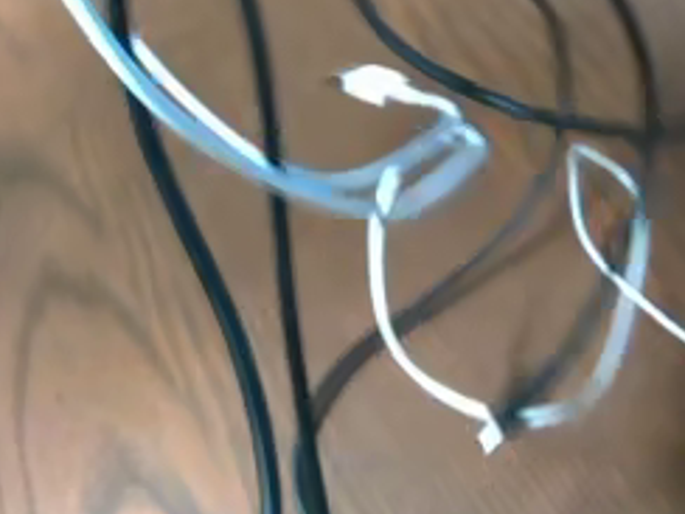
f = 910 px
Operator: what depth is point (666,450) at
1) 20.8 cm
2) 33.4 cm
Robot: 2)
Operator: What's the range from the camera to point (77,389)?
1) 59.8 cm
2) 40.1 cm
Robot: 2)
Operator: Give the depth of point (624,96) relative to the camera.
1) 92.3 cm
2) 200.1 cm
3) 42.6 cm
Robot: 3)
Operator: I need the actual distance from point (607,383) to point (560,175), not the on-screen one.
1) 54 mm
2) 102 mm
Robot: 2)
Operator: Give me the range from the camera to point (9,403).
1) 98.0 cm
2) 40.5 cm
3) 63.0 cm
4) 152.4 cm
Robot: 2)
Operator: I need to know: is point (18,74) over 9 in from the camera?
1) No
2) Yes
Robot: 2)
